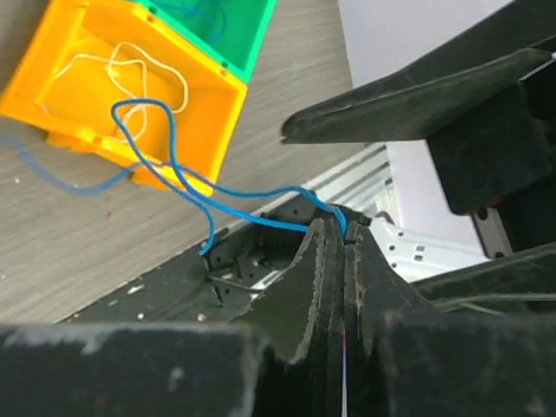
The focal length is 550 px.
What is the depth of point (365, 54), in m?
0.858
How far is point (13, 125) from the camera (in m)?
0.439
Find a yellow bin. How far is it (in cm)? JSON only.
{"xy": [100, 50], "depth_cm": 49.3}
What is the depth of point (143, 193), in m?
0.539
